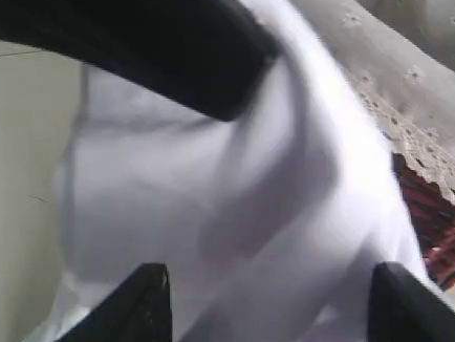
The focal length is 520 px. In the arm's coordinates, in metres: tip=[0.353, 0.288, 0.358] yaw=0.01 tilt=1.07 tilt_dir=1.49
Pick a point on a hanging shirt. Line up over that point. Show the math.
Hanging shirt: pixel (250, 189)
Spot straight below the gripper: below the picture
Offset right in the picture ≈ -0.007 m
Offset up in the picture ≈ 0.033 m
Picture right, in the arm's axes = (cos(yaw), sin(yaw)) = (cos(0.01), sin(0.01)) = (1.000, 0.010)
Picture up, in the arm's axes = (-sin(yaw), cos(yaw)) = (-0.010, 1.000)
Move = offset right · picture right + offset up · picture up = -0.007 · (1.000, 0.010) + 0.033 · (-0.010, 1.000) = (-0.007, 0.033) m
New position = tip + move = (0.353, 0.288) + (-0.007, 0.033) = (0.346, 0.321) m
Length of the move = √((-0.007)² + 0.033²) = 0.034 m
Lined up before the move (within 0.02 m)? 0.034 ≥ 0.02, so no
